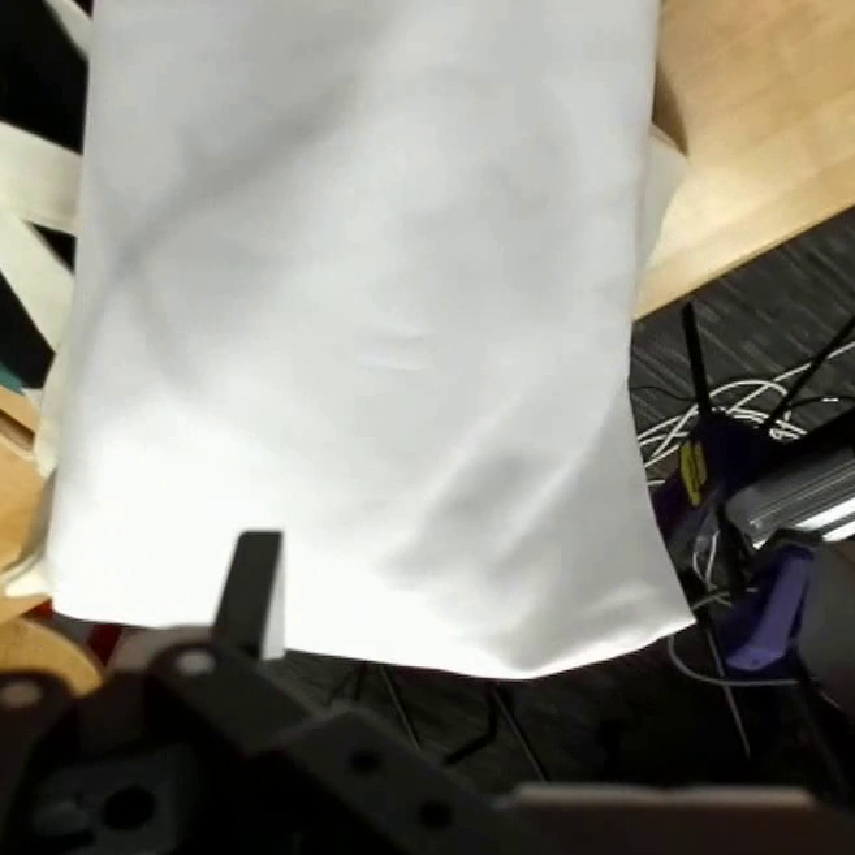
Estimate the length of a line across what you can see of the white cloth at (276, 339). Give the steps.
Real span ≈ 16.9 cm
Opposite edges: (67, 339), (627, 339)
Span in pixels = 627 - 67 = 560 px
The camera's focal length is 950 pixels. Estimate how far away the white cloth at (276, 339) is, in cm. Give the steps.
Distance = focal length · real span / span in pixels = 950 · 16.9 / 560 = 28.7 cm
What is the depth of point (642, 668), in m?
2.38
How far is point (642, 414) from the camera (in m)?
1.85
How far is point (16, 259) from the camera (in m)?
0.30
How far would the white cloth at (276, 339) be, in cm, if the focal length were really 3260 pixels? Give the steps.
Distance = focal length · real span / span in pixels = 3260 · 16.9 / 560 = 98.4 cm
